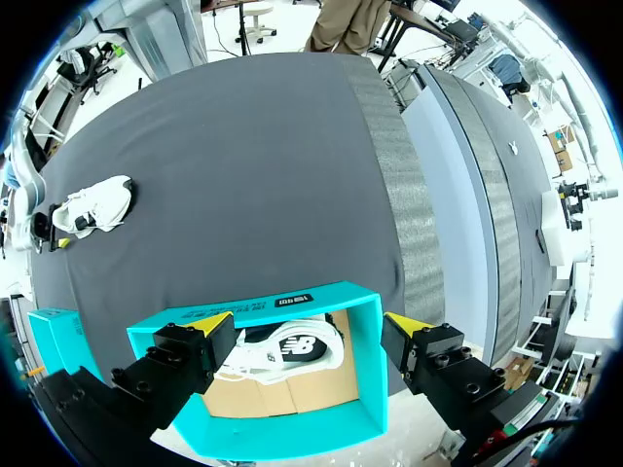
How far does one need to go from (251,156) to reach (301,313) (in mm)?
313

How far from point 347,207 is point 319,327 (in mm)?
230

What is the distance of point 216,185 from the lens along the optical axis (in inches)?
14.32

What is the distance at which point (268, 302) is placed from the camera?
309 millimetres

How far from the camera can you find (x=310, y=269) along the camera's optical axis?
14.78 inches

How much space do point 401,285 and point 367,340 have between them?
0.165 metres

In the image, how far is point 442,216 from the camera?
731 millimetres

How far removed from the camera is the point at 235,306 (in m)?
0.304

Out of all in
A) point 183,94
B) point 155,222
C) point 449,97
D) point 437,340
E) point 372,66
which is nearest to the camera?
point 437,340

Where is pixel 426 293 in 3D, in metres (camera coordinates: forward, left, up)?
(0.411, -0.272, -0.127)

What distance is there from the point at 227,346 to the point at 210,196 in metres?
0.334

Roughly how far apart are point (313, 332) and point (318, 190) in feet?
0.844

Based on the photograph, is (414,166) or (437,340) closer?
(437,340)

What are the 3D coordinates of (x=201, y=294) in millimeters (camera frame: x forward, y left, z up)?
(341, 206, -106)

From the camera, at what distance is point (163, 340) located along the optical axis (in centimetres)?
6.1

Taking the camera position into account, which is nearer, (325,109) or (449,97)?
(325,109)

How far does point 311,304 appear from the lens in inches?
10.22

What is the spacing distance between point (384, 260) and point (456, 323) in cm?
66.7

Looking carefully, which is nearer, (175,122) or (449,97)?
(175,122)

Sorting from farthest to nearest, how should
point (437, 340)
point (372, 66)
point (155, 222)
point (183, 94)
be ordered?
point (372, 66) → point (183, 94) → point (155, 222) → point (437, 340)

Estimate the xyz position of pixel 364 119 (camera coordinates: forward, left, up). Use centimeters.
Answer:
(42.6, -13.3, 28.9)

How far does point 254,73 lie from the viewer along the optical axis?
400mm

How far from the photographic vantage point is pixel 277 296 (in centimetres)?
34.4
